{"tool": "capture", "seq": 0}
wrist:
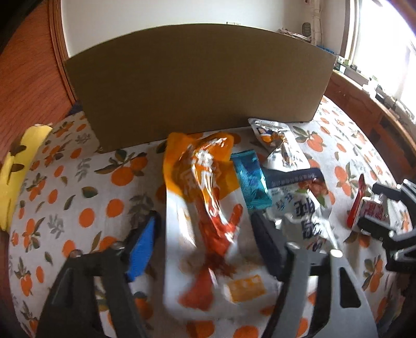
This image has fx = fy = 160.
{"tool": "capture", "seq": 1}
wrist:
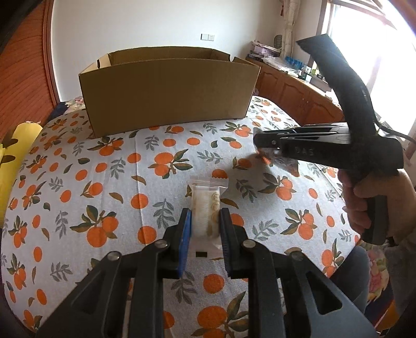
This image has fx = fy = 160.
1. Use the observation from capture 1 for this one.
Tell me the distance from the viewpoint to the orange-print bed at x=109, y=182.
0.178 m.
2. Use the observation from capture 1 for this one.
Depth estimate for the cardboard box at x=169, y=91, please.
0.221 m.
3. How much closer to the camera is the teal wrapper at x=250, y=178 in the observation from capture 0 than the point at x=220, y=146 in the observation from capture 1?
0.134 m.
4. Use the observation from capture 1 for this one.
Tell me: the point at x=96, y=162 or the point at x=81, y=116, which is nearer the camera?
The point at x=96, y=162.
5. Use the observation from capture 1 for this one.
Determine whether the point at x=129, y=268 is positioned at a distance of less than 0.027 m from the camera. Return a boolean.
False
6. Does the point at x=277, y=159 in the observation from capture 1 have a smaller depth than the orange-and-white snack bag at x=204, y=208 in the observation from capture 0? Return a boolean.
False
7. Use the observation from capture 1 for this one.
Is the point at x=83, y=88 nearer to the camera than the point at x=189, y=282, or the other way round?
The point at x=189, y=282.
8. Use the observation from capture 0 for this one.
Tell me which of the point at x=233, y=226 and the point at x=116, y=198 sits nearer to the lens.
The point at x=233, y=226.
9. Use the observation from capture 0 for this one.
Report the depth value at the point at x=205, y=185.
0.115 m.
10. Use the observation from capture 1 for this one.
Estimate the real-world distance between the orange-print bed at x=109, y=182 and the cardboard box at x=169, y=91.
0.160 m.
